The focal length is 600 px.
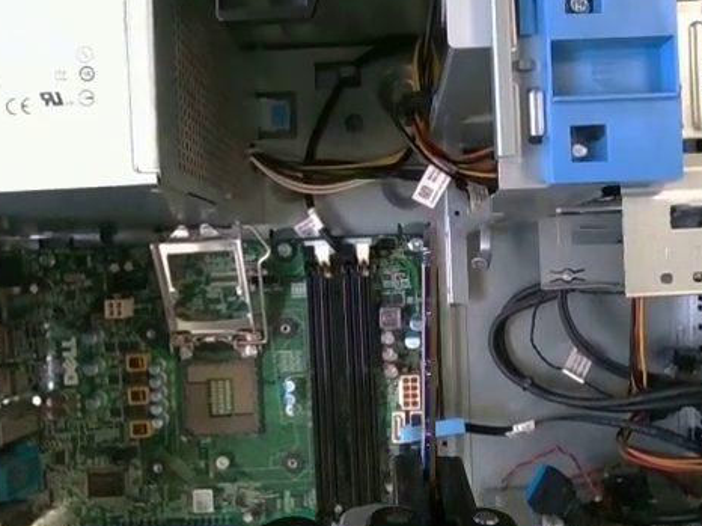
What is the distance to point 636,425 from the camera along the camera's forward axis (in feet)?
0.940

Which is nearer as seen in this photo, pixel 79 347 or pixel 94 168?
pixel 94 168

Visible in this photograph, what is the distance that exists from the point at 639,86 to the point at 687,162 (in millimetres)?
28

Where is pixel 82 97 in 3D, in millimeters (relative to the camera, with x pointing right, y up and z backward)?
(-84, 52, -193)

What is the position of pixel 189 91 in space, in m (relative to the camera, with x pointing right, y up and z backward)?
(-0.059, 0.063, -0.225)

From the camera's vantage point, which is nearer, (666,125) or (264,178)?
(666,125)

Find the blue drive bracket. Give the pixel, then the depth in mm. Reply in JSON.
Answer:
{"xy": [606, 50], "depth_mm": 177}

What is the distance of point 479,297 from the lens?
34.0cm

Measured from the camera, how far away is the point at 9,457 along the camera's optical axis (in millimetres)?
321

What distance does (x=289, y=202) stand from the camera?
343 millimetres

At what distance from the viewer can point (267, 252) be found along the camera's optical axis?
0.312 m

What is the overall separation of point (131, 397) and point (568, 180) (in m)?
0.262

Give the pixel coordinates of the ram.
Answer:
(430, 374)

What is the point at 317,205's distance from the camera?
1.116ft

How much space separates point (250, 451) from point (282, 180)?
0.495 feet

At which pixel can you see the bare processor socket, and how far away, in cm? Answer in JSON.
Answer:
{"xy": [222, 397], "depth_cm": 33.2}

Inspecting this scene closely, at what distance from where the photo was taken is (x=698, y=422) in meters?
0.324

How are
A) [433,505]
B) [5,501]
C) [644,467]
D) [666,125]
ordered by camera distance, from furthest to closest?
[5,501] → [644,467] → [666,125] → [433,505]

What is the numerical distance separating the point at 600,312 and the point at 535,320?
0.037 m

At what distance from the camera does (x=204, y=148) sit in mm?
240
